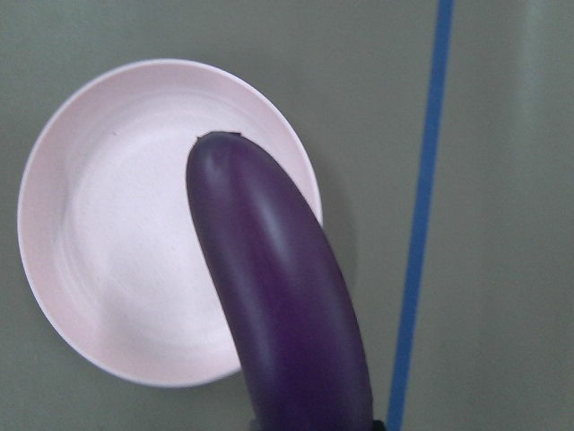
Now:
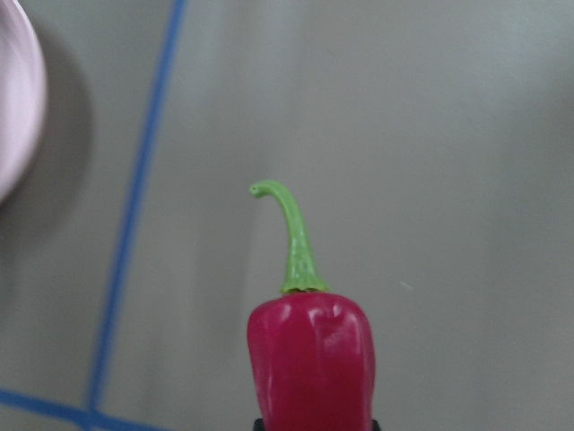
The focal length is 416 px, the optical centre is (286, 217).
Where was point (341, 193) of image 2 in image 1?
out of view
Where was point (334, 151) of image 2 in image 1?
out of view
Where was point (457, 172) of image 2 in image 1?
out of view
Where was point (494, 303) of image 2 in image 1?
out of view
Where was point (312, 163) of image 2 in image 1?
out of view
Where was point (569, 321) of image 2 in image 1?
out of view
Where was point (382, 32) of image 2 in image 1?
out of view
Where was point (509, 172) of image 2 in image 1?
out of view
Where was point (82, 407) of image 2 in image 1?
out of view
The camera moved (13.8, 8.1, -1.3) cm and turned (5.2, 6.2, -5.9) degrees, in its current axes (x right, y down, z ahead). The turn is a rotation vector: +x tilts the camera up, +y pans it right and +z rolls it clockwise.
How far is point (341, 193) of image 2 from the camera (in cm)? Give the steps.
Match in image 1: out of view, so can't triangulate
Depth ≈ 29.8 cm
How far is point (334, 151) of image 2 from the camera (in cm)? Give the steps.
Match in image 1: out of view, so can't triangulate
Depth ≈ 30.1 cm
